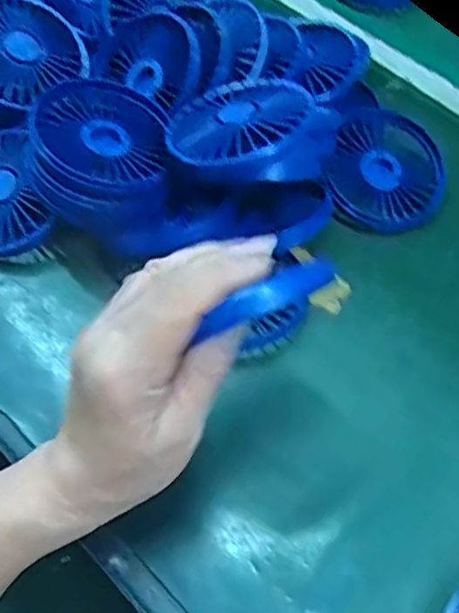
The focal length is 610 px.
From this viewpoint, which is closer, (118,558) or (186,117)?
(118,558)

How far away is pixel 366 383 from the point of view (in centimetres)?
36.3

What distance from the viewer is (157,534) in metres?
0.310

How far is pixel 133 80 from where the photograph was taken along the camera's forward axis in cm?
46.6

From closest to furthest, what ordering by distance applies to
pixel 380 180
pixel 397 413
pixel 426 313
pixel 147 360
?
pixel 147 360
pixel 397 413
pixel 426 313
pixel 380 180

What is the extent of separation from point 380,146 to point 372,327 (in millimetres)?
140

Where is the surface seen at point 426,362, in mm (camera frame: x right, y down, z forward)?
(121, 35, 371)

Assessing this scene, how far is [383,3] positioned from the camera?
604 mm

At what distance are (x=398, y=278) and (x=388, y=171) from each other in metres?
0.082

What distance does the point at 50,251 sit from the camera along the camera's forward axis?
420mm

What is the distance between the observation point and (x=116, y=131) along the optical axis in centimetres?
40.9

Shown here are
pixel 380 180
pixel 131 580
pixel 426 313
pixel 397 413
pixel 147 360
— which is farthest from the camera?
pixel 380 180

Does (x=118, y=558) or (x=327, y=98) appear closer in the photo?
(x=118, y=558)

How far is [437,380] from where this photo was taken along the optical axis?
14.34 inches

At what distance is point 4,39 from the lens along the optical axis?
1.464 ft

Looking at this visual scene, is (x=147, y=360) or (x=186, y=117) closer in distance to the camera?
(x=147, y=360)

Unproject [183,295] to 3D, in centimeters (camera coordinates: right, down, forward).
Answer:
(-1.7, -0.3, 24.3)

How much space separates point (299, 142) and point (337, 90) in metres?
0.116

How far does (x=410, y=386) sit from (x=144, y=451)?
0.183 m

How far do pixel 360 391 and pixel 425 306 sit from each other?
0.078 metres

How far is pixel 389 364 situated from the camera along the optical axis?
0.371 metres

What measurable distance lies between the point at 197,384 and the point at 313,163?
19.1 centimetres

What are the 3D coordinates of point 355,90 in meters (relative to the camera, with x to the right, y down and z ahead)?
(0.091, -0.150, 0.473)
